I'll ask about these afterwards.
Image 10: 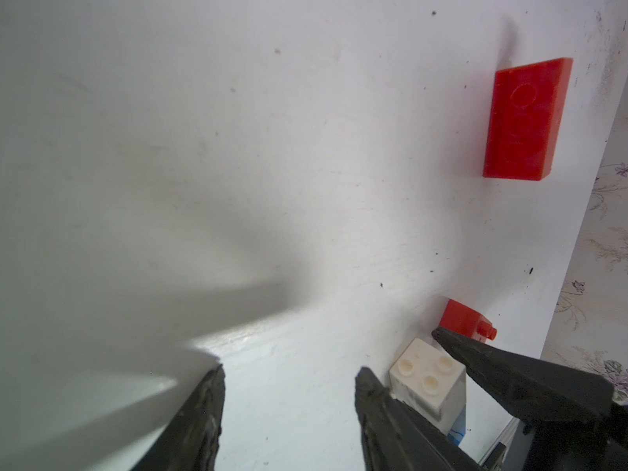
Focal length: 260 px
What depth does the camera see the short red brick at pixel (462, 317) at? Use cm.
20.8 cm
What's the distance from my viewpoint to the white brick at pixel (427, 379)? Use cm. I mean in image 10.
16.8 cm
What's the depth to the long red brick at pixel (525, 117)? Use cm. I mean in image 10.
18.0 cm
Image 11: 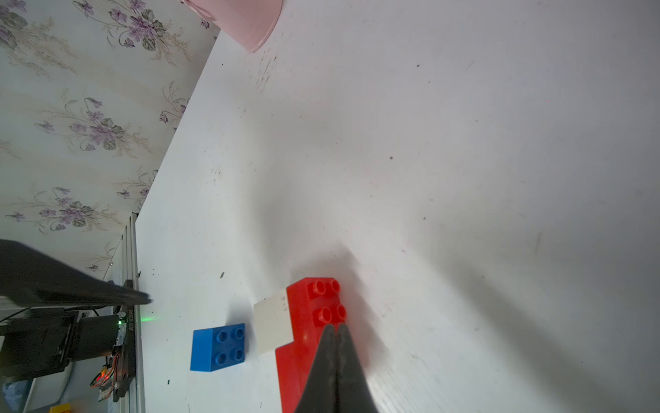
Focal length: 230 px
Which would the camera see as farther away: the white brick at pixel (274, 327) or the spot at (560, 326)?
the white brick at pixel (274, 327)
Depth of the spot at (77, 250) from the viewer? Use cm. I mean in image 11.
60.1 cm
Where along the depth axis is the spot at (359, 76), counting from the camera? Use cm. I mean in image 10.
10.4 cm
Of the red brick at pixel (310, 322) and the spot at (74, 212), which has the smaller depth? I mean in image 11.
the red brick at pixel (310, 322)
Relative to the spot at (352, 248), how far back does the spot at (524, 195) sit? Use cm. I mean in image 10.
14.9 cm
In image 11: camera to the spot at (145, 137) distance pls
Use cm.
56.1 cm
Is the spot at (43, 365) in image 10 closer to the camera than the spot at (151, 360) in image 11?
yes
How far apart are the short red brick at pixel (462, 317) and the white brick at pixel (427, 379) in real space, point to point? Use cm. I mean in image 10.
6.3 cm
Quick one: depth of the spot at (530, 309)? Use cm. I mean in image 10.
41.7 cm
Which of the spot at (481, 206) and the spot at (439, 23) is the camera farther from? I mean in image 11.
the spot at (439, 23)
